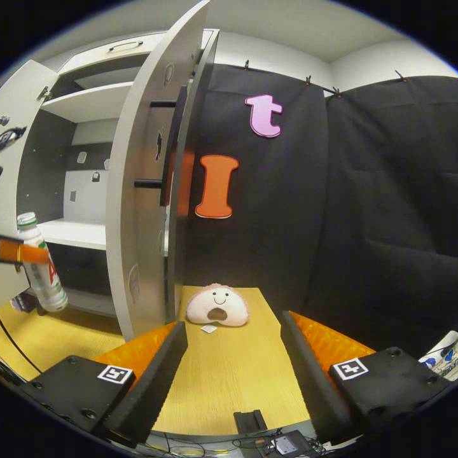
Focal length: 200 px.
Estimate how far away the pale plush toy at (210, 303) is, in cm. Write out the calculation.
True size ~ 20.6 cm
Endpoints: (188, 302), (248, 306)
Size in the image = sqrt((248 - 188)**2 + (306 - 302)**2) = 60 px
Distance = focal length * true size / size in the image = 200 * 20.6 / 60 = 68.7 cm
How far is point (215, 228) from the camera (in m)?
0.940
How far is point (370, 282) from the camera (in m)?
0.744
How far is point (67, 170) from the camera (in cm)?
59.3
